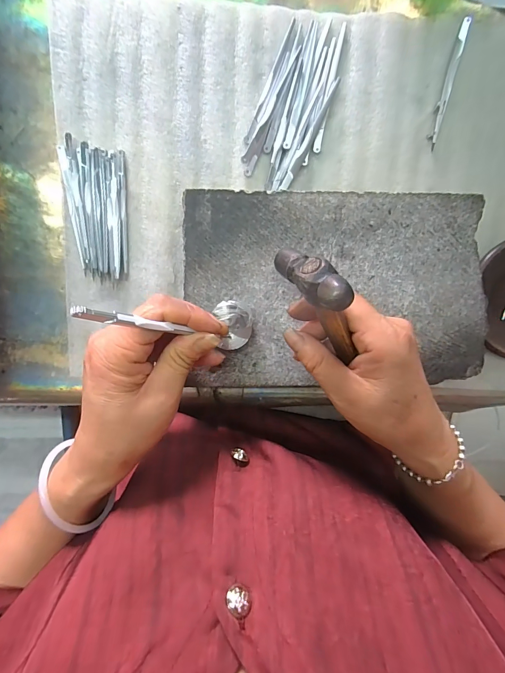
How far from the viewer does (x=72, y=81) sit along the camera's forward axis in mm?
287

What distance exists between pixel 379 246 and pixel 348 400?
12.4 centimetres

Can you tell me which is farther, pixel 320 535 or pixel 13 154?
pixel 13 154

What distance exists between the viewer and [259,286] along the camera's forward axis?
0.870 ft

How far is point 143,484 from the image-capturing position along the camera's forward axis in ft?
0.776

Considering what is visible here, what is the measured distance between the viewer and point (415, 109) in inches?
11.92

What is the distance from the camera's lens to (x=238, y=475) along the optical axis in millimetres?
236

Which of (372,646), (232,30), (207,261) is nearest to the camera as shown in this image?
(372,646)

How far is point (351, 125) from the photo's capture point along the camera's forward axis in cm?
30.2

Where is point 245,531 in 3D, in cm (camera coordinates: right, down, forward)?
(-0.4, 11.9, 20.8)

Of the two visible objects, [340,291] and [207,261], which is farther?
[207,261]

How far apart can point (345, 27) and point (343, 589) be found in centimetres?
41.1

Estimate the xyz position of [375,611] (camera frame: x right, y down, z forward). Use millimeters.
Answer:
(63, 141, 176)

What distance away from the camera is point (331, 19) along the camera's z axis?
28.9cm

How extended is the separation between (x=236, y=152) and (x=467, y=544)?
0.367 metres

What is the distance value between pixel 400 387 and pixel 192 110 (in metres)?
0.279

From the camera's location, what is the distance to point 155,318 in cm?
19.7

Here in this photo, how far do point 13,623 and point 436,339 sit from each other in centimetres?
33.8

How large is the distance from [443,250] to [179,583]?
29.0 centimetres

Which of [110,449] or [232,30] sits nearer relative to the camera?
[110,449]

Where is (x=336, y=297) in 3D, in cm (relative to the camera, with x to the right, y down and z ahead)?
(4.2, -2.0, 17.4)

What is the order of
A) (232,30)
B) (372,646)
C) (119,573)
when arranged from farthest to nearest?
(232,30) > (119,573) > (372,646)

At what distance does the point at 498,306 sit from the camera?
33.2 cm
